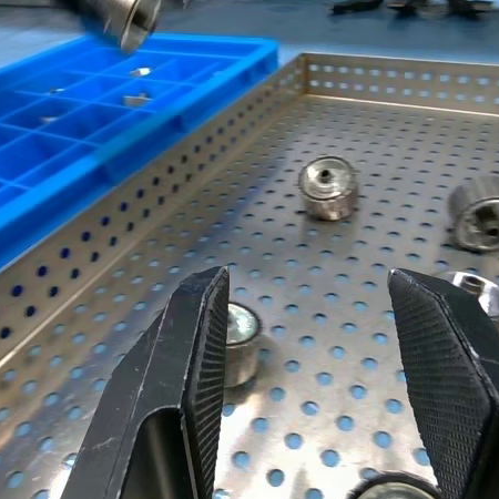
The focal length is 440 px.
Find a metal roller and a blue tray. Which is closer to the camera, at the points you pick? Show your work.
Metal roller: pixel (486, 209), depth: about 22.2 cm
Blue tray: pixel (14, 148), depth: about 30.9 cm
Compare the depths: 22.2 < 30.9
Closer to the camera: metal roller
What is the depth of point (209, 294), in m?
0.083
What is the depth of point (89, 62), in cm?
46.1
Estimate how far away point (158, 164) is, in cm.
27.2
